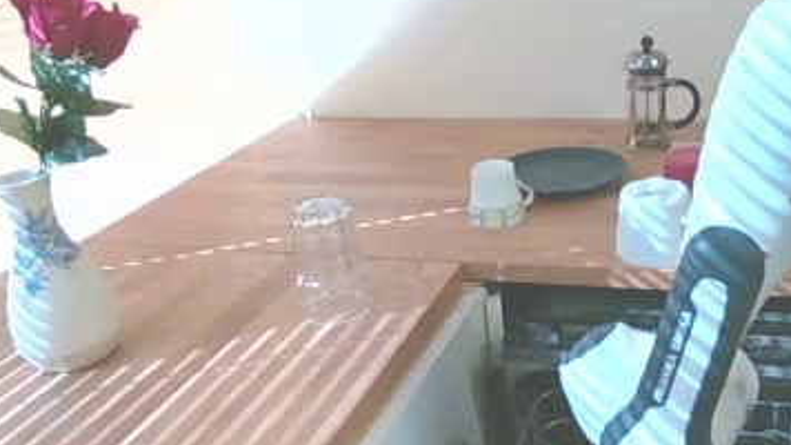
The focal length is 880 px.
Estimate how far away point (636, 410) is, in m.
0.70
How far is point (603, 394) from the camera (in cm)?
80.8
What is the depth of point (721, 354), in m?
0.65
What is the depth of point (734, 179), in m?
0.64
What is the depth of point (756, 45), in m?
0.62
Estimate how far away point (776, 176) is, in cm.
62.8
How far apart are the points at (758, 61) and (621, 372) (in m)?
0.32
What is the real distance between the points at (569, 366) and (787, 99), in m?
0.33
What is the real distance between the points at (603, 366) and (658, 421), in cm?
12.4
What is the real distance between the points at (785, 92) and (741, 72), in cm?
4.1
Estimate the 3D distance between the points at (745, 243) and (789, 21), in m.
0.16
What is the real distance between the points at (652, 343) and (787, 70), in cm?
30.1
